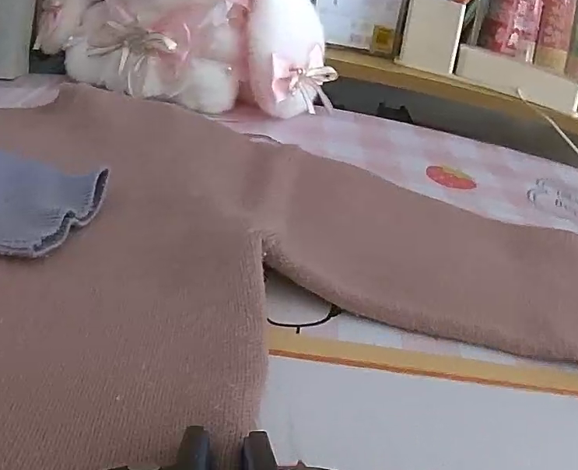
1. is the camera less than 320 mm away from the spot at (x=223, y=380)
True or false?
true
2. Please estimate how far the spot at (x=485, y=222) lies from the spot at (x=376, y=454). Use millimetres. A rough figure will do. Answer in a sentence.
I get 187 mm.
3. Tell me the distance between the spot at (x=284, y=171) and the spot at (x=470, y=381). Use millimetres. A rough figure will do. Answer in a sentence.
I get 168 mm.
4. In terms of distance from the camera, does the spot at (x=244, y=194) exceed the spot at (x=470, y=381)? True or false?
true
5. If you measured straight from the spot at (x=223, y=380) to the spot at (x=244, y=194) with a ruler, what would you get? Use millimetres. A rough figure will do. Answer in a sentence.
They're about 152 mm apart.
